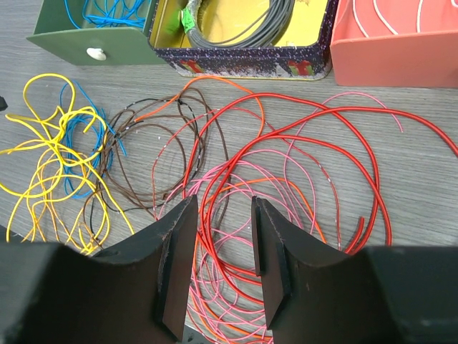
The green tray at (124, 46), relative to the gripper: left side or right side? left
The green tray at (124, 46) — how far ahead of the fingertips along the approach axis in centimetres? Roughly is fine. 22
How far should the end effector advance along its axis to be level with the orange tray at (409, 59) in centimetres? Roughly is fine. 10
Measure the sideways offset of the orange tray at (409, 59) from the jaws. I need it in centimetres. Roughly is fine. 12 to the right
